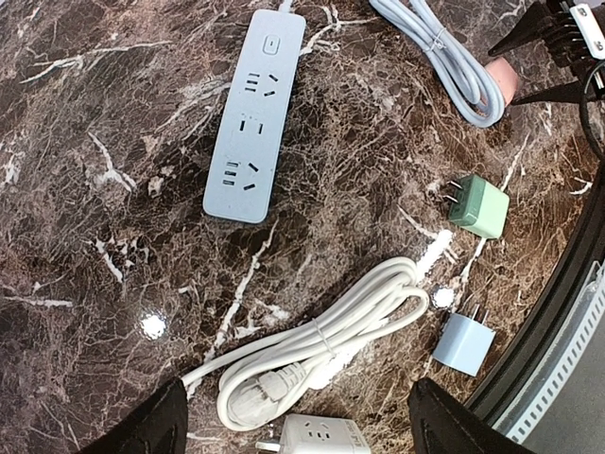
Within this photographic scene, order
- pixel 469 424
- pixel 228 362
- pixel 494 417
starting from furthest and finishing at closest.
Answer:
pixel 494 417, pixel 228 362, pixel 469 424

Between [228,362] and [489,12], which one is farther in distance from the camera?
[489,12]

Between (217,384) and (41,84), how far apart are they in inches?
12.66

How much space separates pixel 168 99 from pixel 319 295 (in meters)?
0.198

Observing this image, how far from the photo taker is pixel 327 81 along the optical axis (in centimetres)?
25.2

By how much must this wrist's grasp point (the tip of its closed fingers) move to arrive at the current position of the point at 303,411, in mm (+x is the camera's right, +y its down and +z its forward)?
(5, 94, 141)

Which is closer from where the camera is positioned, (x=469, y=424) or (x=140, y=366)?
(x=469, y=424)

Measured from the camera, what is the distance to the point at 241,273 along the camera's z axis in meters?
0.236

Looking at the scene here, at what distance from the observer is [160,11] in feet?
0.795

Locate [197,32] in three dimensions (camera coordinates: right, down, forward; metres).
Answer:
(-0.087, -0.174, 0.244)

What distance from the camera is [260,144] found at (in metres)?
0.216

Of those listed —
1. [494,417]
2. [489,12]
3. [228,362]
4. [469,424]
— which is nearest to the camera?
[469,424]

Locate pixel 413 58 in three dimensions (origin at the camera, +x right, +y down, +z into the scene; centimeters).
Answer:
(11.2, -15.9, 26.2)

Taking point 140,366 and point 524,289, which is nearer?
point 140,366

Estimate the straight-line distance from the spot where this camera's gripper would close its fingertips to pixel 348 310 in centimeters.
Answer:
12.9

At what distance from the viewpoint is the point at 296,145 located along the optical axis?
0.246m

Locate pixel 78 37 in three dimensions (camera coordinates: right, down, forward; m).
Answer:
(-0.214, -0.189, 0.233)

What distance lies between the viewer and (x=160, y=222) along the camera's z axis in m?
0.233

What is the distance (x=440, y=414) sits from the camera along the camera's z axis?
0.234 ft

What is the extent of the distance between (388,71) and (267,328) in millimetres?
240

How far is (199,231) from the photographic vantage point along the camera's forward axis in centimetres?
23.5

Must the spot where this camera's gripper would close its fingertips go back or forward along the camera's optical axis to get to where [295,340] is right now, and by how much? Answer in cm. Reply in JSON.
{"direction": "forward", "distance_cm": 12.7}

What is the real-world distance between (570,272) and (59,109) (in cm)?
54.6

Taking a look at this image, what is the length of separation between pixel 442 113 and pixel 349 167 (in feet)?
0.357

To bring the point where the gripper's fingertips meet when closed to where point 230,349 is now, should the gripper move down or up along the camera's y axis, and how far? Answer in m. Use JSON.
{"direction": "down", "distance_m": 0.038}

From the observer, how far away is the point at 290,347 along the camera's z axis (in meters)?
0.214

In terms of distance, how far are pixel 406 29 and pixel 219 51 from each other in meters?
0.167
